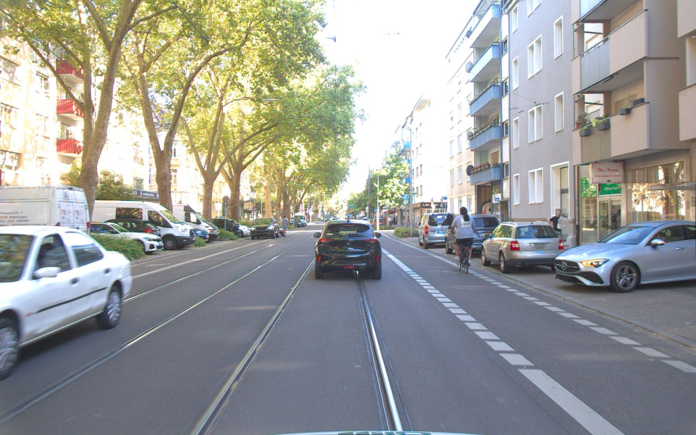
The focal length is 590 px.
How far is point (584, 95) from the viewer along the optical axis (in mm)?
23930

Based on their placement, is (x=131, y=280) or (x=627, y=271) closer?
(x=131, y=280)

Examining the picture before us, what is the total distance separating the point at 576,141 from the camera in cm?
2399

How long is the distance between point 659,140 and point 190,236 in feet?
73.3

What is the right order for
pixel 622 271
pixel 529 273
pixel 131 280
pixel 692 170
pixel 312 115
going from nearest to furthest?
pixel 131 280 < pixel 622 271 < pixel 529 273 < pixel 692 170 < pixel 312 115

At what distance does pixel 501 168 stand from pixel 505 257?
24471 mm

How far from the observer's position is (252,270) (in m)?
17.4

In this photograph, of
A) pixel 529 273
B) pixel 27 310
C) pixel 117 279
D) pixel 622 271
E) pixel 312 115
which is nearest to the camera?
pixel 27 310

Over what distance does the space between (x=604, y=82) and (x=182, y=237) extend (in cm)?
2112

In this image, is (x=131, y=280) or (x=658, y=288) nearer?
(x=131, y=280)

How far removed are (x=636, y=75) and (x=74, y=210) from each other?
1952 cm

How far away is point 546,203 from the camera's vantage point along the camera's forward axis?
102 ft

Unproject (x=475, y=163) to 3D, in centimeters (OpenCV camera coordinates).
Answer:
(1008, -395, 4828)

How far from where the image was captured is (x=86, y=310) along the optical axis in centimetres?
718

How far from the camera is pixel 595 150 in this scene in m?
22.2

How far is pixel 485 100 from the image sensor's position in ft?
141

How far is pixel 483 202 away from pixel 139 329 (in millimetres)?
41914

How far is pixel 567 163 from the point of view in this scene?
2872cm

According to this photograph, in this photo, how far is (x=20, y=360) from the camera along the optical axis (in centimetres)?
587

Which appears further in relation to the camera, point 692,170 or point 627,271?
point 692,170

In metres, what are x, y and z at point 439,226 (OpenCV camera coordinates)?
(4.67, 0.66, 31.70)

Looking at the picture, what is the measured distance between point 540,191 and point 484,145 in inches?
492

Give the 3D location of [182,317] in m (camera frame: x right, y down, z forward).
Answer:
(-2.65, 1.53, 9.07)
